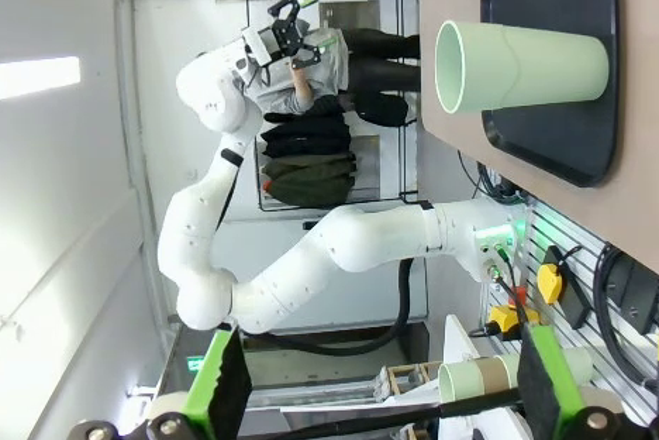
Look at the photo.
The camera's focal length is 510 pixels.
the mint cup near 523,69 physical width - 7 cm
